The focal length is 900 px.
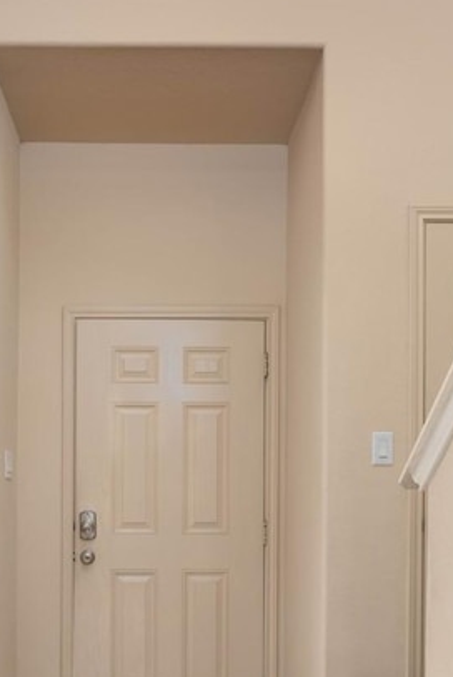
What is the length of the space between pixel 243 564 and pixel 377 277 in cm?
144

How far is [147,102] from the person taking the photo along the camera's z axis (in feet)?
12.5

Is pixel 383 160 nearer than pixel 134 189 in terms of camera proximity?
Yes

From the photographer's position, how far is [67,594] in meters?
3.84

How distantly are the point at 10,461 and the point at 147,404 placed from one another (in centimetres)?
67

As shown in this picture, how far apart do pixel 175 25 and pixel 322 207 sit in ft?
2.67

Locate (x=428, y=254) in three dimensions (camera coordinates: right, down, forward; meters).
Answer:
(0.71, -0.28, 3.37)

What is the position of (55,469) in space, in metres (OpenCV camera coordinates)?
(-0.76, 0.58, 3.93)

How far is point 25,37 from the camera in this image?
3.39 m

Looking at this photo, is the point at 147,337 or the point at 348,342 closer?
the point at 348,342

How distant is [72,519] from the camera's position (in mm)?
3900

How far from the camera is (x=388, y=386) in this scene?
327 cm

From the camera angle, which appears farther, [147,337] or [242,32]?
[147,337]

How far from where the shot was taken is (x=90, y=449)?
3971 millimetres

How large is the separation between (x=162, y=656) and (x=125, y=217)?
1.95 m

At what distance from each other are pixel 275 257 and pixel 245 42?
1013 millimetres

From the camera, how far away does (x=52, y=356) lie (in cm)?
401

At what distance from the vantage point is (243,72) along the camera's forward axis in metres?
3.59

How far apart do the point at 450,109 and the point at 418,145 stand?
0.17m

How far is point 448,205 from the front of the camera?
3386 millimetres

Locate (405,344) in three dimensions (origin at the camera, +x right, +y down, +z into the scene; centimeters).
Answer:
(63, 3, 330)
